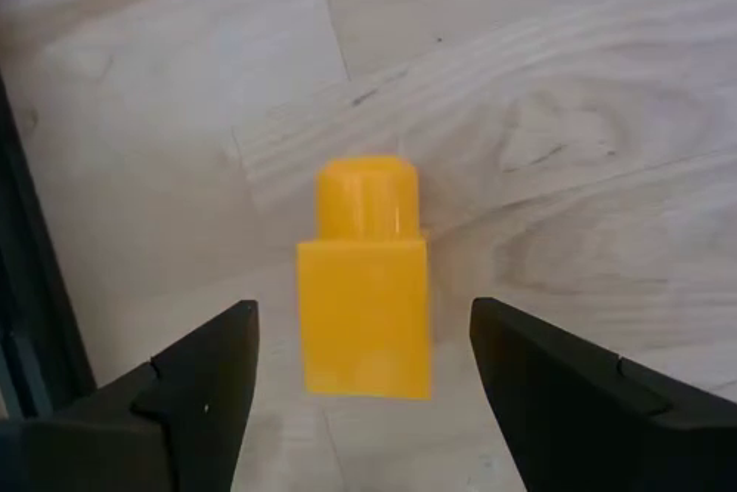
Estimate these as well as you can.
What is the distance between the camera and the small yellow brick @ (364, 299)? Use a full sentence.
The depth of the small yellow brick @ (364, 299) is 12.0 cm.
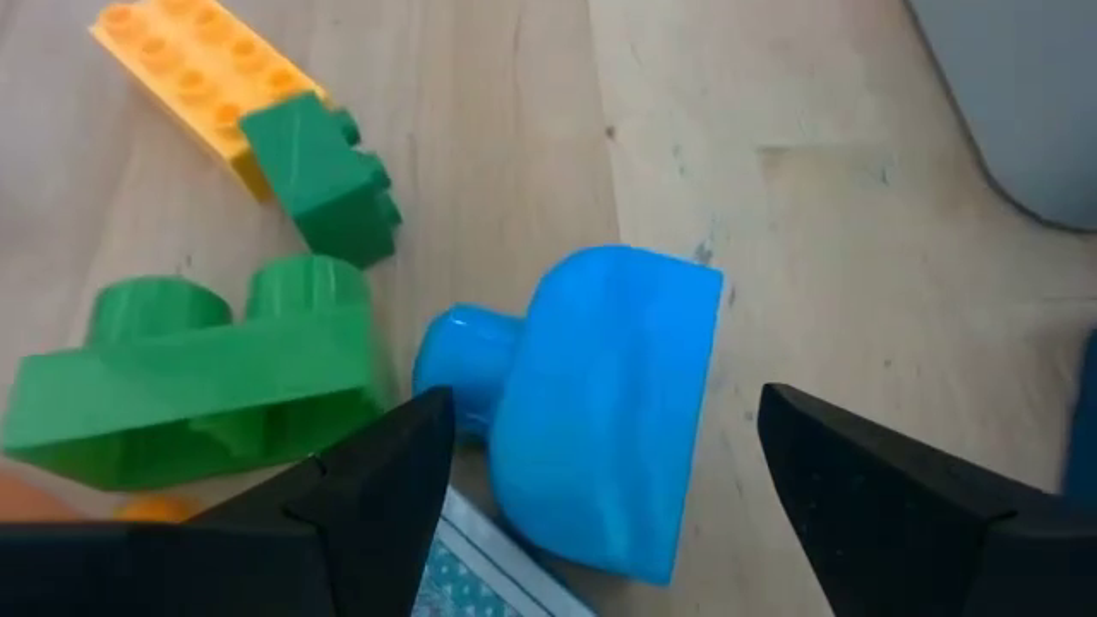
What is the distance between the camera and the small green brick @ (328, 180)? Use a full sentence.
The depth of the small green brick @ (328, 180) is 12.2 cm.
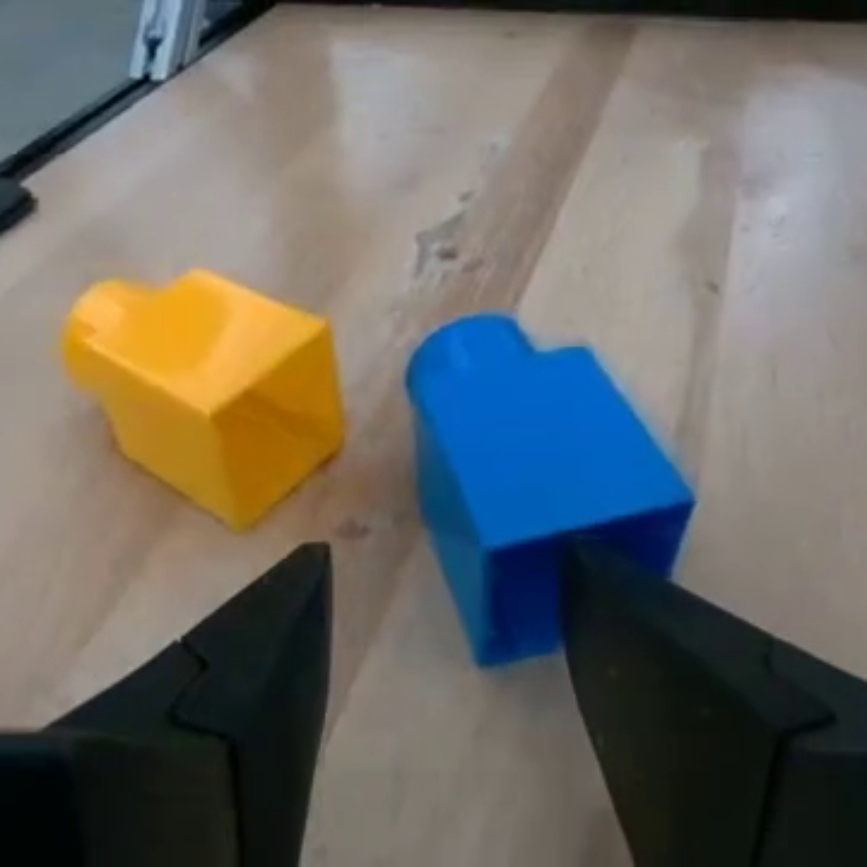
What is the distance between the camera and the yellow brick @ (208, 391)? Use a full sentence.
The depth of the yellow brick @ (208, 391) is 13.4 cm.
